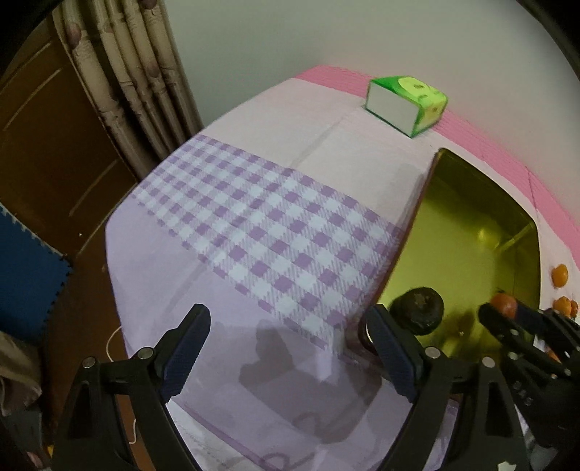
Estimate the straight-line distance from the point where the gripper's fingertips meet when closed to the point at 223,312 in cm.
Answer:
7.4

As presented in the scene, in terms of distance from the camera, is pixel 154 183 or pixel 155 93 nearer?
pixel 154 183

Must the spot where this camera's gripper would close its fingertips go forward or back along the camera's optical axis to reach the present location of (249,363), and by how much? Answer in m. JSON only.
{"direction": "forward", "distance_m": 0.027}

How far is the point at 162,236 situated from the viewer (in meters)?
0.213

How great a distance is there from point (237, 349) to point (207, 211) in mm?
141

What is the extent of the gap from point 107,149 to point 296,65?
0.792 metres

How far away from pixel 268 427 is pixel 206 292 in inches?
5.01

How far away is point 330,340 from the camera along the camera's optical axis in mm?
163

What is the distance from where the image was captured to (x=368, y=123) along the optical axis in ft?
0.952

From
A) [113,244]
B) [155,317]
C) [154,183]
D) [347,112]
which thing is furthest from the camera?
[347,112]

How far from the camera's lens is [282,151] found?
26.0 centimetres

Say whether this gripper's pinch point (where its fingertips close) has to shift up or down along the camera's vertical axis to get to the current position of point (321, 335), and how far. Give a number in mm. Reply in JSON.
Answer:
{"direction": "down", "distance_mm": 36}

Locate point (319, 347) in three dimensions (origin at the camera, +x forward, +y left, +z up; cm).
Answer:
(16.1, -2.4, -7.9)

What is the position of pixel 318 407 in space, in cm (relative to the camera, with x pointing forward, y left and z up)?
(13.9, -2.3, -12.5)

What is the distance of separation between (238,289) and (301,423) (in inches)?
4.91

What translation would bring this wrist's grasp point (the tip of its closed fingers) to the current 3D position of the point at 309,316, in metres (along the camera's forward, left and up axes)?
(0.041, -0.017, -0.022)

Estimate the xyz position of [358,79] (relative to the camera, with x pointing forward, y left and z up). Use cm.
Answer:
(38.2, -15.7, 37.4)

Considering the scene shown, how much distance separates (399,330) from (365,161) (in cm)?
22.2

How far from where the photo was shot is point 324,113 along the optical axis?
303mm

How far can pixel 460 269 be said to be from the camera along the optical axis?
18.1 centimetres

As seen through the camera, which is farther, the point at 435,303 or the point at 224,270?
the point at 224,270

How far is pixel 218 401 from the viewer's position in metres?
0.143

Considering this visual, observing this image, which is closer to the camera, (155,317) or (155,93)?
(155,317)

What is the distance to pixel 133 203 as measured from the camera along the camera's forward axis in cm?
23.8

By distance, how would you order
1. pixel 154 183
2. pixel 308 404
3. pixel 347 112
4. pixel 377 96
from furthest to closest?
pixel 347 112 → pixel 377 96 → pixel 154 183 → pixel 308 404

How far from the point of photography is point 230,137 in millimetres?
281

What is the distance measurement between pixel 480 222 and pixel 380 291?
8.07 inches
